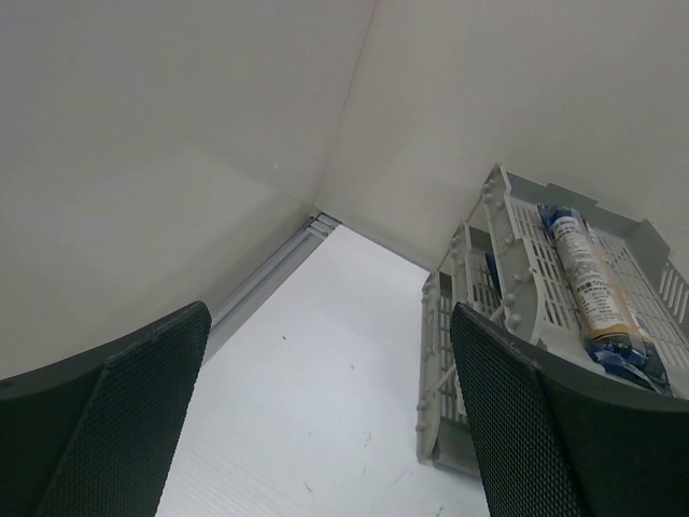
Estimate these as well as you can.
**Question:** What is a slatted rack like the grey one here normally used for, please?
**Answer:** Storing or displaying items

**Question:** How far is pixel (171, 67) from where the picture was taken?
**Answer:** About 321 mm

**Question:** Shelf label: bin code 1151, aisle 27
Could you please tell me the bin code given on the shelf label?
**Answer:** Bin code 1151

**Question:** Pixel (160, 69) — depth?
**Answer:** About 313 mm

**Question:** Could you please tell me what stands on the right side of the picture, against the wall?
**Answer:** A grey slatted rack

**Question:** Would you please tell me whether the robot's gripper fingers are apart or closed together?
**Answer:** The gripper fingers are apart.

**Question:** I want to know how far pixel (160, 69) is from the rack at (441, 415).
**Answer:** About 453 mm

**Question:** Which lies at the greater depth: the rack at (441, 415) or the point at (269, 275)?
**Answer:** The point at (269, 275)

